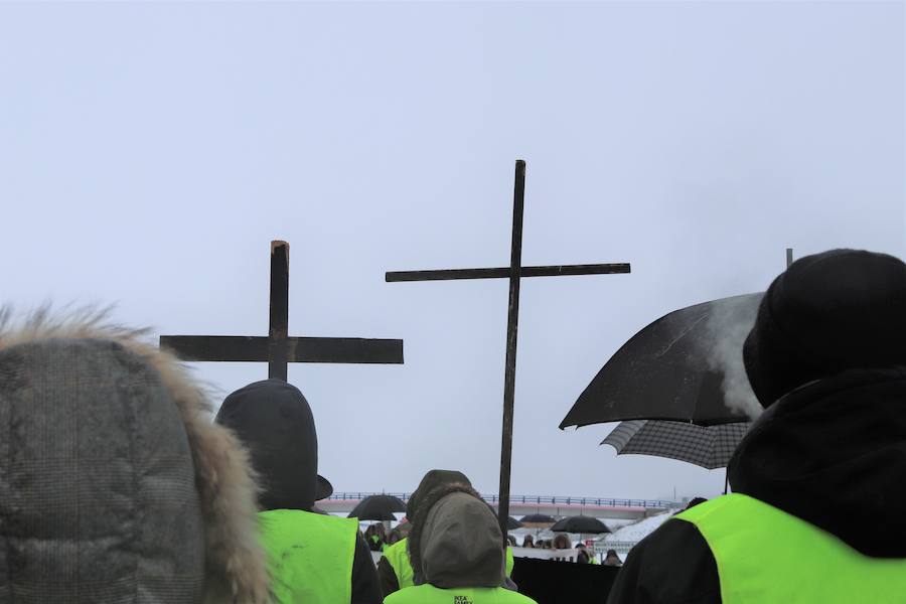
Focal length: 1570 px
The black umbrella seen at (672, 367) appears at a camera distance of four hundred ninety-three centimetres.
